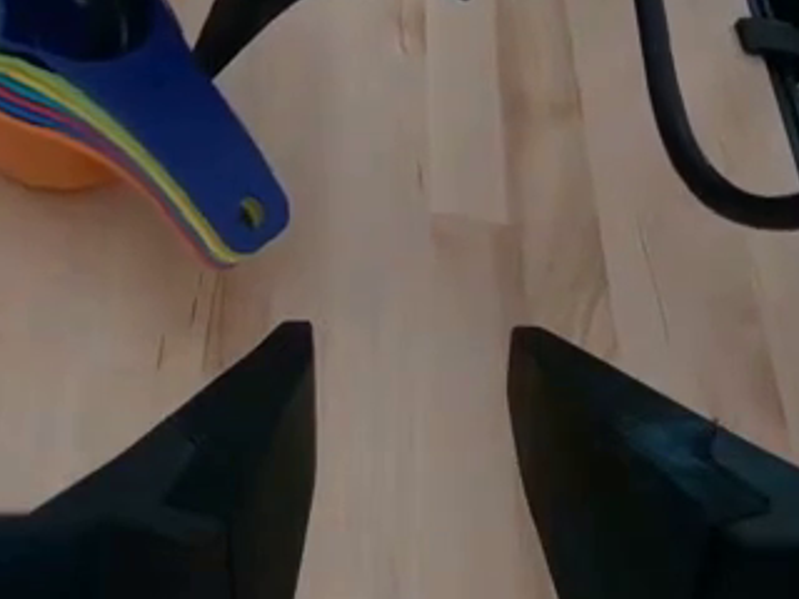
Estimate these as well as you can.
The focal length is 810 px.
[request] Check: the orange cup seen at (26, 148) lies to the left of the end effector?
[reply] yes
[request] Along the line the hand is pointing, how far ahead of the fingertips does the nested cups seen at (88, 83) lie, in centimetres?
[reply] 17.3 cm forward.
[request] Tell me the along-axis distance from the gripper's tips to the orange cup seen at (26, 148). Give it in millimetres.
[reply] That'd be 189 mm.
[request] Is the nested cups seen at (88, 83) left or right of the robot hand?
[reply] Left, that's it.
